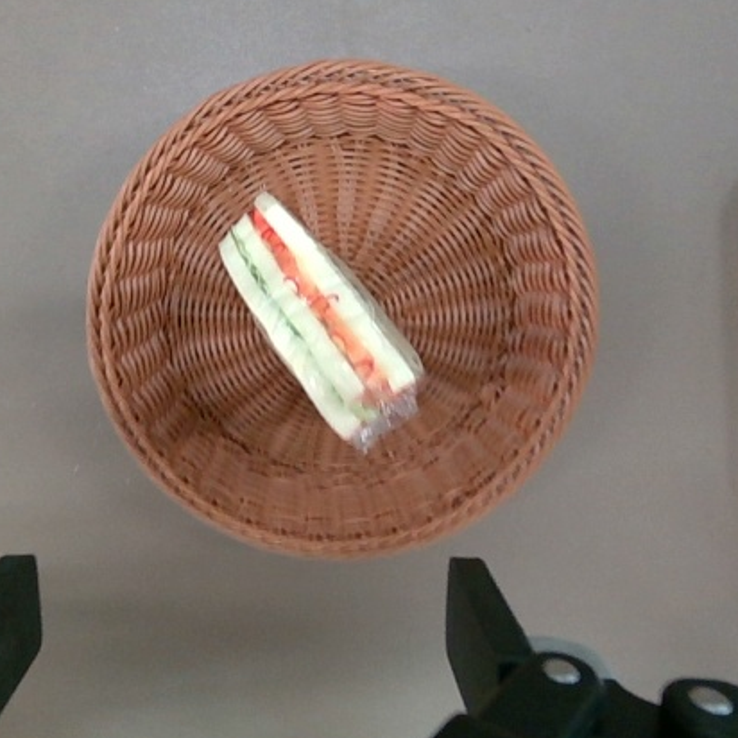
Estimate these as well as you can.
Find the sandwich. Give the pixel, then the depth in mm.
(319, 317), 354 millimetres

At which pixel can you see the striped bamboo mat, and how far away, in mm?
I can't see the striped bamboo mat here.

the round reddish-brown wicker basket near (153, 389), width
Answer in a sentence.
The round reddish-brown wicker basket near (153, 389) measures 291 millimetres across.

